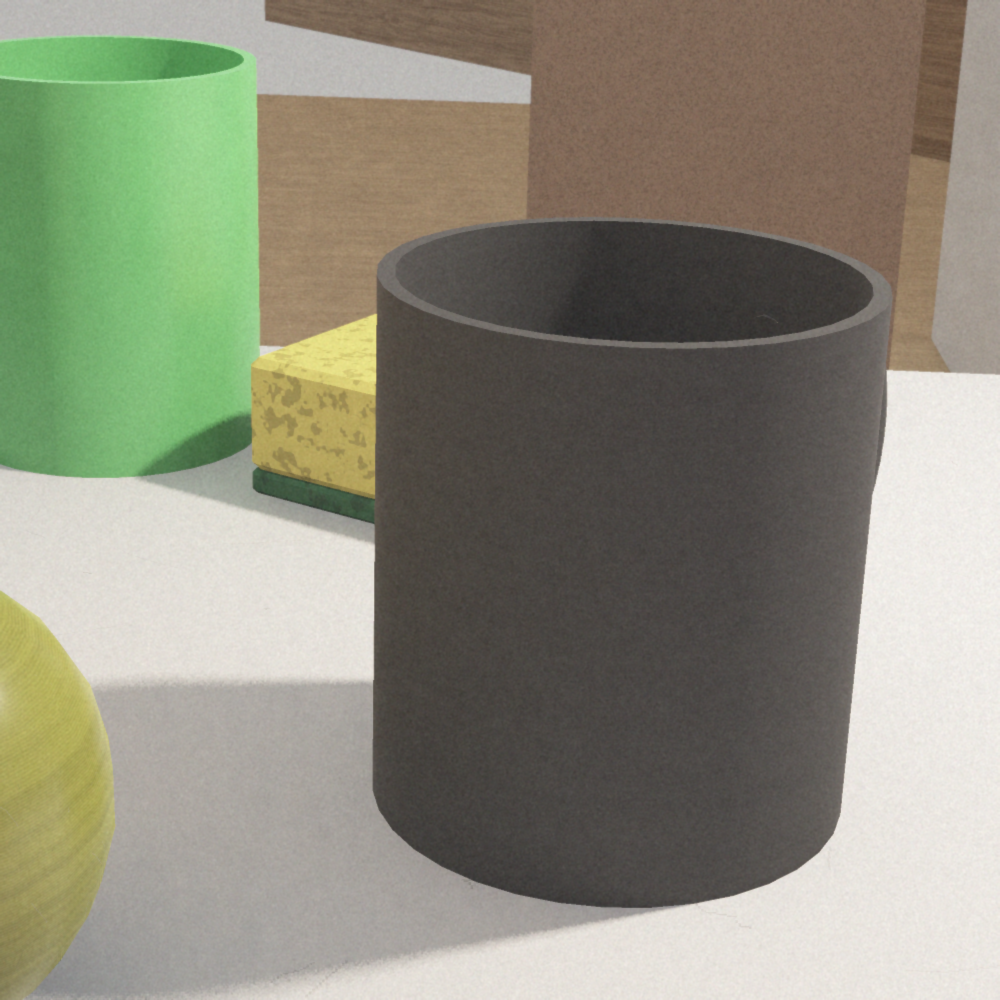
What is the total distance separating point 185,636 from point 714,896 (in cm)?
14.0

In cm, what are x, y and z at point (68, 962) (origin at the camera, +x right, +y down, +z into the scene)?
(-6.6, 7.1, 31.4)

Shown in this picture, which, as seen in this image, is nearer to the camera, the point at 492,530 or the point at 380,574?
the point at 492,530

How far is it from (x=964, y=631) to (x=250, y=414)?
198 mm

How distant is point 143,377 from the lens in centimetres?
50.6

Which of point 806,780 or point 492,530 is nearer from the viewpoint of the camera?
point 492,530

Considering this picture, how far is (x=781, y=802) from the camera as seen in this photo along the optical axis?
337mm

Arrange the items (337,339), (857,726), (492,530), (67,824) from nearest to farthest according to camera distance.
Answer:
(67,824) → (492,530) → (857,726) → (337,339)

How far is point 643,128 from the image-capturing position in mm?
1564

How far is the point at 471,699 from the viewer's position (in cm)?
32.9

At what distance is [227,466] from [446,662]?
8.11 inches

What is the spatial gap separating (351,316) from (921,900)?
2690 mm

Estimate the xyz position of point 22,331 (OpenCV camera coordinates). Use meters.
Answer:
(-0.117, -0.041, 0.502)

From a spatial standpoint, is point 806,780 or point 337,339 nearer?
point 806,780

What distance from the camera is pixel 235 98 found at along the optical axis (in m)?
0.503

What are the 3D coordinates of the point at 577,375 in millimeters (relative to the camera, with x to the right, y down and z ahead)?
(11, -18, 302)

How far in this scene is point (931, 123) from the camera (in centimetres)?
422.7

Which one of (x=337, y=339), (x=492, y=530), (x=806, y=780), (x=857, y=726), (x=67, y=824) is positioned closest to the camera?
(x=67, y=824)

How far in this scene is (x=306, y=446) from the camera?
0.492m

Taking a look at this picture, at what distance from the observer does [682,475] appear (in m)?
0.307

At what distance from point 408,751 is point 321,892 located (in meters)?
0.027

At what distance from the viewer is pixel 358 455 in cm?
48.4

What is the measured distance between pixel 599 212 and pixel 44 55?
1069mm
